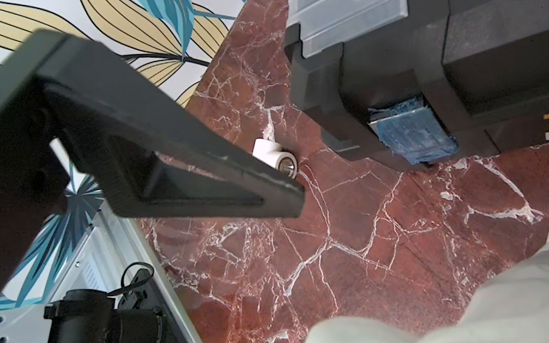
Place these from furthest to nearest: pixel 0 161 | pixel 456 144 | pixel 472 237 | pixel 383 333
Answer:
pixel 472 237
pixel 456 144
pixel 0 161
pixel 383 333

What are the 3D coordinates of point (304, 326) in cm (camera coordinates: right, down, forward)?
(3.7, 15.6, 42.2)

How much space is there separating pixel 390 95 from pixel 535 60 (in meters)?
0.090

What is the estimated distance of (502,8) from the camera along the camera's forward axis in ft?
0.558

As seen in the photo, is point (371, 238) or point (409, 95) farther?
point (371, 238)

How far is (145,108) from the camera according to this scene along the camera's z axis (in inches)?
4.71

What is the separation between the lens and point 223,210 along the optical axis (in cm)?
14.4

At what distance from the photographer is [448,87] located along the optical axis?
206mm

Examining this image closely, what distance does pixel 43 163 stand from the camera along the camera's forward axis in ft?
0.434

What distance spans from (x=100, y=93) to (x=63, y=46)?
1.7cm

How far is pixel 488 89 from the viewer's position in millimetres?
210

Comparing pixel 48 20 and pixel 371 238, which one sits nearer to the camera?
pixel 371 238

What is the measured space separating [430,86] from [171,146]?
0.155 meters

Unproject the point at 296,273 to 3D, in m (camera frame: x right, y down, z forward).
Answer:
(0.030, 0.109, 0.447)

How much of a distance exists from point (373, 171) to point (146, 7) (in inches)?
19.40

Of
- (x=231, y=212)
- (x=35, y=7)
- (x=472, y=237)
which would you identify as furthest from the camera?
(x=35, y=7)

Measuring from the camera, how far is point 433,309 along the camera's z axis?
1.069ft

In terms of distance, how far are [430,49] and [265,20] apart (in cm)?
47.0

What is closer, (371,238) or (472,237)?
(472,237)

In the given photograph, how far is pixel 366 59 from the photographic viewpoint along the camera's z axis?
0.741 ft

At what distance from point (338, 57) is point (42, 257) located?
75.7 cm

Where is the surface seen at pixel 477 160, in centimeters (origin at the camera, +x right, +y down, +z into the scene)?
(19.4, -0.9, 32.6)

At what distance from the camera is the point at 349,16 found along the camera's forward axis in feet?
0.774
